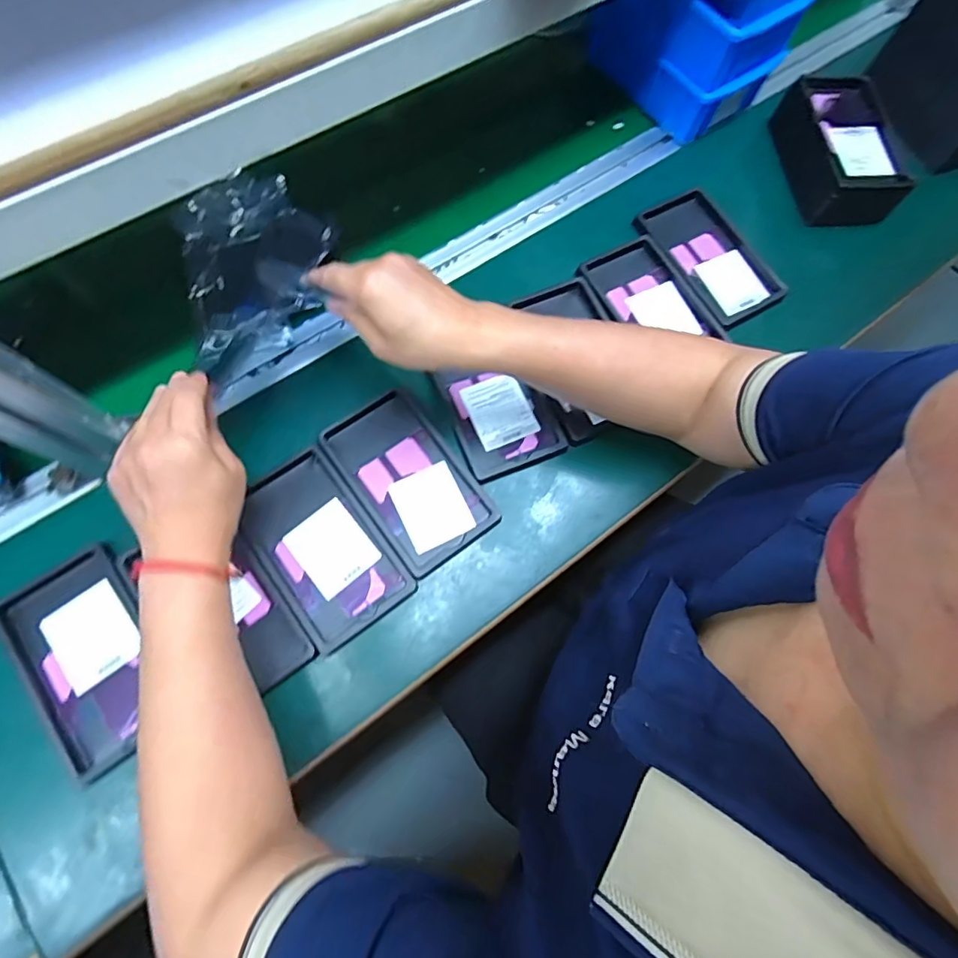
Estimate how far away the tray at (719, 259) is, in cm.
56.1
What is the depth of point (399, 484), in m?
0.461
